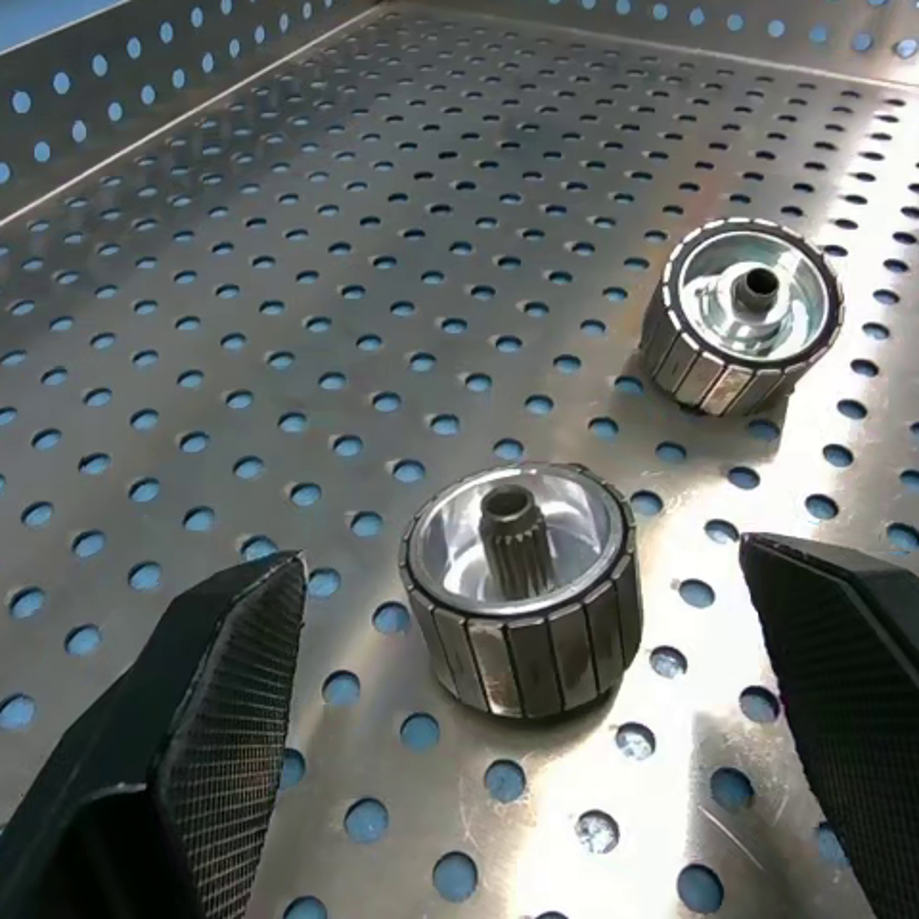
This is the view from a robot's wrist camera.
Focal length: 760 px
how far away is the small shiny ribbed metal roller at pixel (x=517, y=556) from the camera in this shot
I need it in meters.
0.109m
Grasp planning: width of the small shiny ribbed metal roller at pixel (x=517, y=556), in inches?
1.3in
